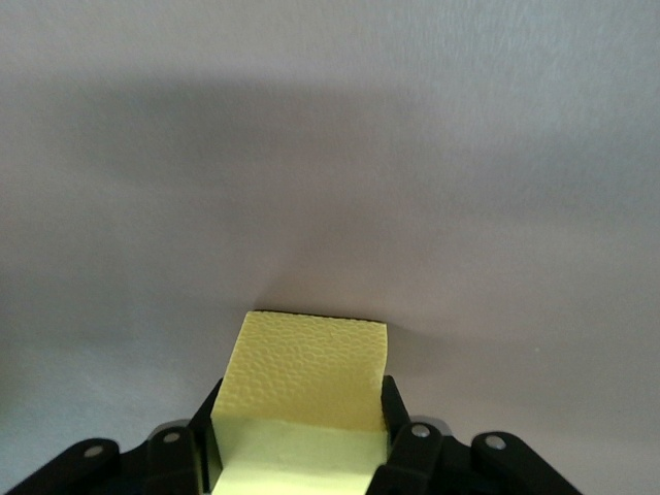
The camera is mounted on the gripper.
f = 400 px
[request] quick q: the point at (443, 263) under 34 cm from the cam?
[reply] yes
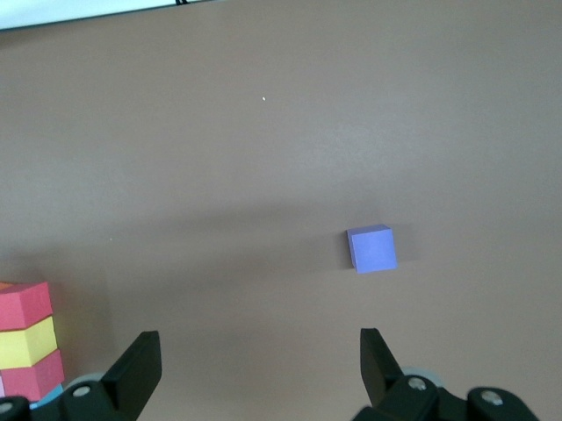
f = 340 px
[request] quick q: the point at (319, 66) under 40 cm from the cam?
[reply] no
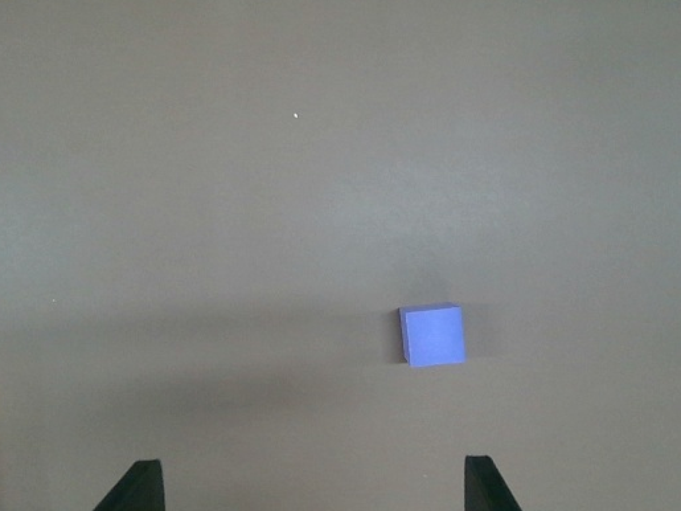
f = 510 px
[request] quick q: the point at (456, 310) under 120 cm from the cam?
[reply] yes
